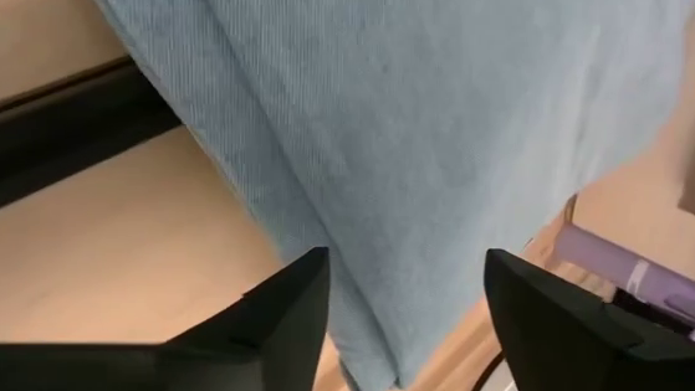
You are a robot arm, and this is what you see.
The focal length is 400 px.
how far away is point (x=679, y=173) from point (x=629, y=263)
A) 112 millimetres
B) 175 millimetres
A)
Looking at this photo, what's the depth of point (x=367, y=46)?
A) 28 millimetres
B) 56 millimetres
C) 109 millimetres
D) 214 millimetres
C)
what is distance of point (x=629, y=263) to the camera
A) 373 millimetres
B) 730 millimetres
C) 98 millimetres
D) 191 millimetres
A)
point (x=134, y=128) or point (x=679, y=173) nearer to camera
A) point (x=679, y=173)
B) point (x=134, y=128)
B)
